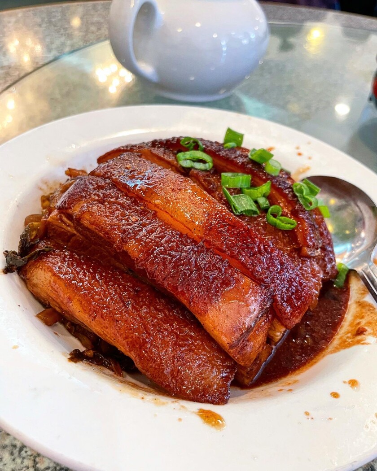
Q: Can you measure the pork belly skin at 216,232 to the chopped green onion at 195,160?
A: It comes to 2.6 inches.
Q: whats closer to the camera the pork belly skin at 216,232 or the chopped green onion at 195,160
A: The pork belly skin is nearer.
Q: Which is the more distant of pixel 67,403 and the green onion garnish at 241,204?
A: Probably the green onion garnish at 241,204.
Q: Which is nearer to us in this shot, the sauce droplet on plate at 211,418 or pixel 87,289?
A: I'd say the sauce droplet on plate at 211,418.
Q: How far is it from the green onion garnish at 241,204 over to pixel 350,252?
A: About 2.8 inches.
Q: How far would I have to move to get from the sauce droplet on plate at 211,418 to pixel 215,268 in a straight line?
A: Roughly 2.4 inches in a straight line.
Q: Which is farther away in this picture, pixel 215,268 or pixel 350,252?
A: It would be pixel 350,252.
